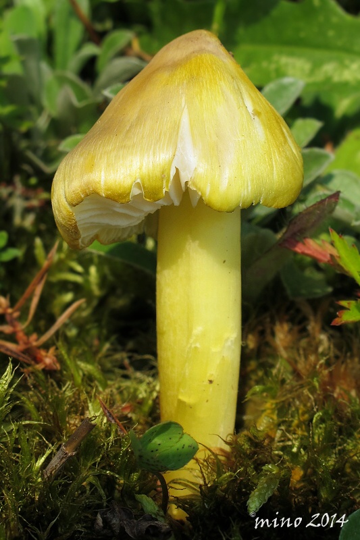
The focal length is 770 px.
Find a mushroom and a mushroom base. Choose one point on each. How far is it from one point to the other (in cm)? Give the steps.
Mushroom: pixel (197, 209), depth ≈ 13.7 cm
Mushroom base: pixel (199, 319), depth ≈ 13.9 cm
Gap across the image ≈ 2.0 cm
Depth gap = 13.9 - 13.7 = 0.2 cm
Straight-line distance = √(gap across the image² + depth gap²) = √(2.0² + 0.2²) = 2.0 cm
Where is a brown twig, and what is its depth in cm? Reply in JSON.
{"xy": [68, 448], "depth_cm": 13.1}
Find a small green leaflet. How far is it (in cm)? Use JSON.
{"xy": [163, 447], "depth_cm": 13.0}
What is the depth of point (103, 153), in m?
0.128
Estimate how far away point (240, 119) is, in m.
0.128
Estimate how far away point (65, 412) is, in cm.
14.8
